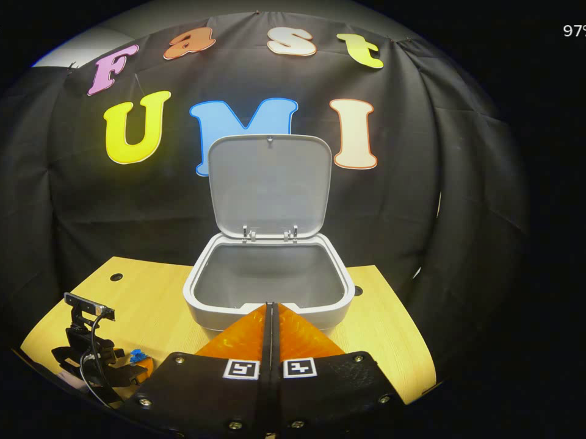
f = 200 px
<question>Give me the width of the lid, please. A rough figure will do.</question>
<answer>Approximately 19 centimeters</answer>
<question>Say which is more distant from the camera: the open-lidded bin or the lid.</question>
<answer>The open-lidded bin</answer>
